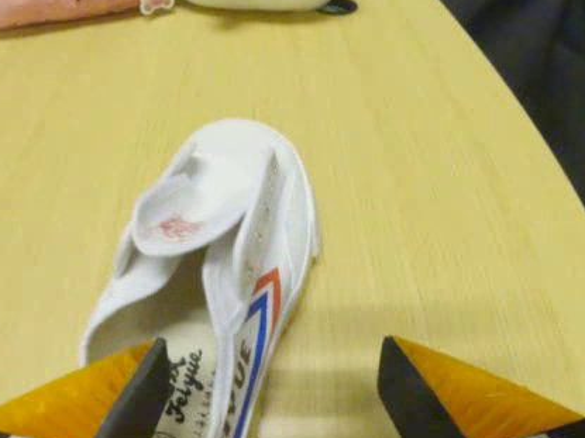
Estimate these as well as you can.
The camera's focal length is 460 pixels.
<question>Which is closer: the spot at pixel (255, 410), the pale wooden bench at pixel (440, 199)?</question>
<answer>The spot at pixel (255, 410)</answer>
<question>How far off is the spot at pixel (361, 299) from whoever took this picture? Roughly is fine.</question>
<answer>23 centimetres</answer>
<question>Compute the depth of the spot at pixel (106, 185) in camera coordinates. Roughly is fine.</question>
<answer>27 centimetres</answer>
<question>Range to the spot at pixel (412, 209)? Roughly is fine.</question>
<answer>26 centimetres</answer>
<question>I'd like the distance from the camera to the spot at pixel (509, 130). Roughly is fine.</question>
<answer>31 centimetres</answer>
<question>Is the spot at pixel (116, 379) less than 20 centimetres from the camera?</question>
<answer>Yes</answer>
